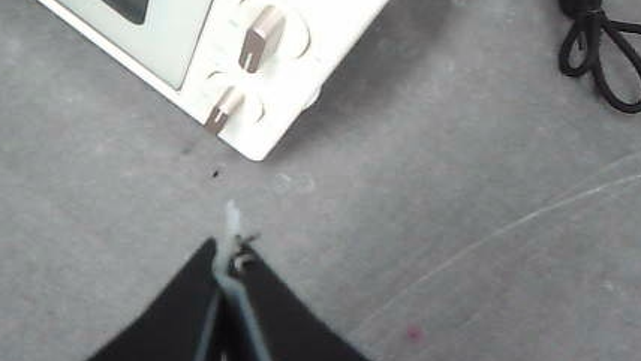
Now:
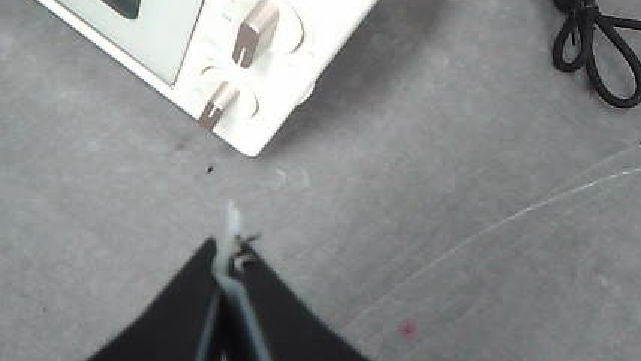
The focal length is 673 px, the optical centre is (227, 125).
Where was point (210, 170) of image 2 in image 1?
[216, 174]
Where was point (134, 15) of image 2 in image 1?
[140, 20]
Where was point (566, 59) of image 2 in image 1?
[573, 63]
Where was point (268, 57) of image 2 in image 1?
[275, 62]
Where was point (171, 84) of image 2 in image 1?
[177, 89]
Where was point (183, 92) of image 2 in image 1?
[189, 96]
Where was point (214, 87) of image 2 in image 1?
[221, 92]
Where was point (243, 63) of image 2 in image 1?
[249, 68]
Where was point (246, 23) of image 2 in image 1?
[252, 28]
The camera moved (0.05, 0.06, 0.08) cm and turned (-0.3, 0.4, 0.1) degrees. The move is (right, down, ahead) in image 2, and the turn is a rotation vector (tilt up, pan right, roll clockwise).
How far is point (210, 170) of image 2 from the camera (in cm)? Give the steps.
Match in image 1: (216, 174)
Lens distortion: small
With the camera's turn undone = (216, 174) rotated by (0.3, -0.4, -0.1) degrees = (211, 170)
Disparity in x = 211 - 210 = 1 px, too small to triangulate
Estimated depth ≈ 43.2 cm
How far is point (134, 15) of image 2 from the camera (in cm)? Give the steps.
Match in image 1: (140, 20)
Lens distortion: small
With the camera's turn undone = (140, 20) rotated by (0.3, -0.4, -0.1) degrees = (135, 16)
Disparity in x = 135 - 134 = 1 px, too small to triangulate
Estimated depth ≈ 37.8 cm
